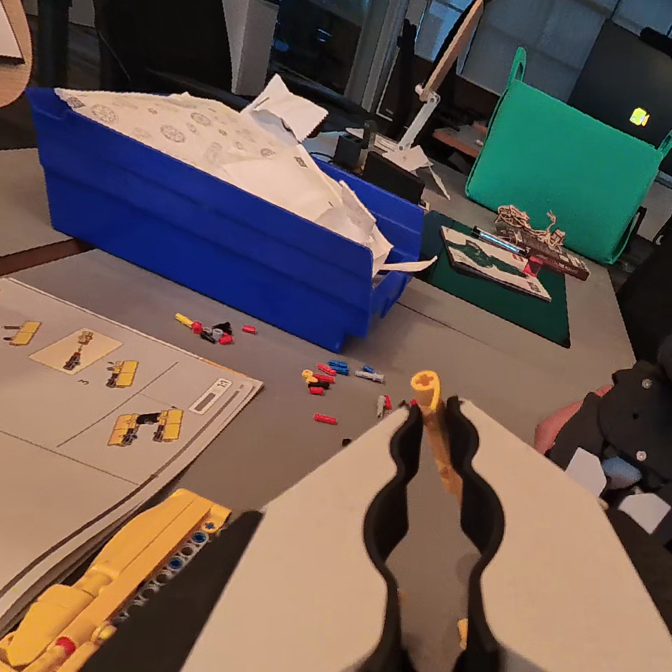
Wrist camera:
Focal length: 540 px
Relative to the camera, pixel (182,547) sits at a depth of 22.5 cm.
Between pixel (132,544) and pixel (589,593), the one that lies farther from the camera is pixel (132,544).
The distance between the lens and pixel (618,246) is 129.1 cm.
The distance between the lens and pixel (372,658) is 6.3 cm.
